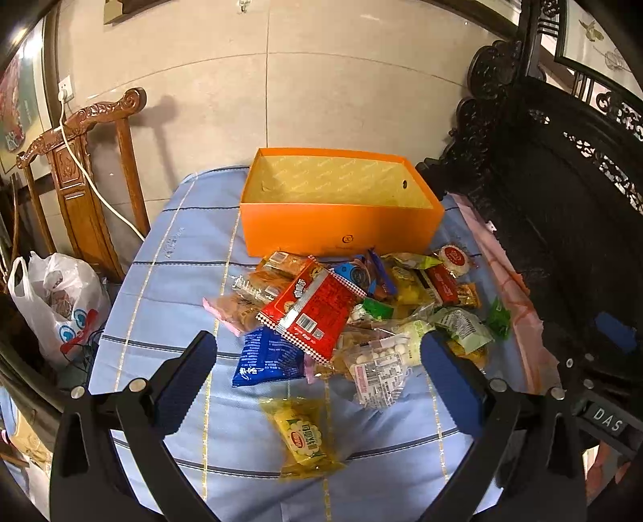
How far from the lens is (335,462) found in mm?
208

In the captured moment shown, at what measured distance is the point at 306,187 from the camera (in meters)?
0.554

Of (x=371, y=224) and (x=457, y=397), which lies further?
(x=371, y=224)

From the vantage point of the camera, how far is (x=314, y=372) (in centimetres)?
28.5

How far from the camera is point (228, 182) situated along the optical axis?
57.1cm

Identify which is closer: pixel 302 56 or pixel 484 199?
pixel 302 56

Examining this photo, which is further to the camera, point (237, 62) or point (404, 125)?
point (404, 125)

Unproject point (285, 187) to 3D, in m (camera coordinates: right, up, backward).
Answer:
(-0.077, 0.180, -0.550)

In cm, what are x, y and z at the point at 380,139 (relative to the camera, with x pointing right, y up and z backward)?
(15.4, 31.5, -55.2)

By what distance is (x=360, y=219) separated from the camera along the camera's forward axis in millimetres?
371

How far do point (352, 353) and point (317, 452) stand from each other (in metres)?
0.122

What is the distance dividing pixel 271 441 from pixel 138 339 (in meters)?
0.248

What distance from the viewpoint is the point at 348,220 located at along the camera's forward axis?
371 millimetres

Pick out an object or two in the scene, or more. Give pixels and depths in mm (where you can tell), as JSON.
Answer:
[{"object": "empty orange box", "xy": [342, 228], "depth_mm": 383}, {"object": "red checkered pack", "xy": [317, 305], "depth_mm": 283}, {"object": "yellow pack", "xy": [305, 437], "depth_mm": 210}, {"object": "white plastic bag", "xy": [56, 296]}, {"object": "blue pack", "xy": [267, 357], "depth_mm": 277}, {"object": "brown wooden chair", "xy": [81, 181]}]

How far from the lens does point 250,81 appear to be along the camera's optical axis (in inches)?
16.80

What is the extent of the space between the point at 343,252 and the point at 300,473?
13.45 inches

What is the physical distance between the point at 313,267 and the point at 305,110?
1.327 feet

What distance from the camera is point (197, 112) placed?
0.465m
